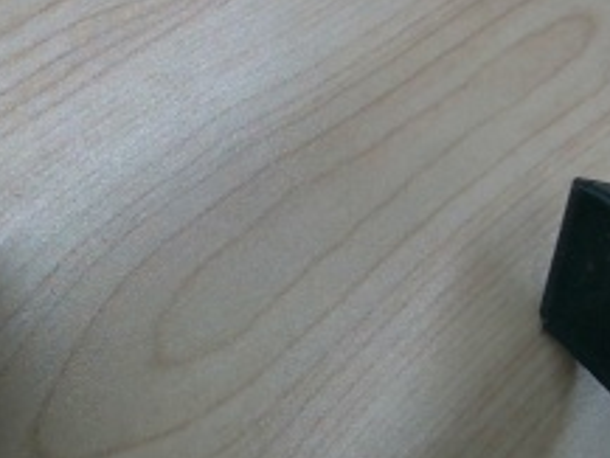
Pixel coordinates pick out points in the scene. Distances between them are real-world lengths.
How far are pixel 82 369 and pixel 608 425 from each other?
80mm

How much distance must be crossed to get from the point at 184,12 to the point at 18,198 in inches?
1.87

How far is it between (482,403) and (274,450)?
32mm

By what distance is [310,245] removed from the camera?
10.3 cm

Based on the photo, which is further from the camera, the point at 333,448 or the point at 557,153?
the point at 557,153

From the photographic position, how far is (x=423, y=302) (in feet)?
0.336

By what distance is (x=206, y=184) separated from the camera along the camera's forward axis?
0.339 feet

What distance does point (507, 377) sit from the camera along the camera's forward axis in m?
0.100

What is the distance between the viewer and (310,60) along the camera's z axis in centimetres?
11.5

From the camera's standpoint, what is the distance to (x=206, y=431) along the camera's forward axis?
90 millimetres

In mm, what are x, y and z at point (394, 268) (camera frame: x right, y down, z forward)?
(14, 6, 104)

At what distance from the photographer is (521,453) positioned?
0.097 meters

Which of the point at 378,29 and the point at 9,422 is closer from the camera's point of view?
the point at 9,422

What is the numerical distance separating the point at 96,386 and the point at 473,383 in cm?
5.7

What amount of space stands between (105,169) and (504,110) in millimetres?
73

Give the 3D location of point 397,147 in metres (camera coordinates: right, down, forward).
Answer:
(0.016, -0.014, 0.112)

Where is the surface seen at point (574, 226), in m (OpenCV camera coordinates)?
(0.034, 0.000, 0.084)

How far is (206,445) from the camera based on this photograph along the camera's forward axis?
8.9cm

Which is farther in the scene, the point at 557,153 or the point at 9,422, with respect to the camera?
the point at 557,153

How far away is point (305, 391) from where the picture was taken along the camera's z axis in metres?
0.094

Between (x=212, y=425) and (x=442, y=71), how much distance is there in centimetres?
7.6
